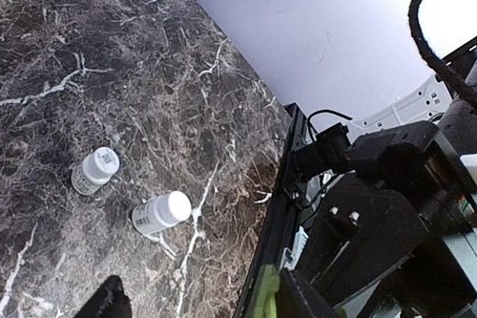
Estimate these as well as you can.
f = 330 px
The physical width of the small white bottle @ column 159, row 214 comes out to 3.0 cm.
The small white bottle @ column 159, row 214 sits 29.3 cm from the camera.
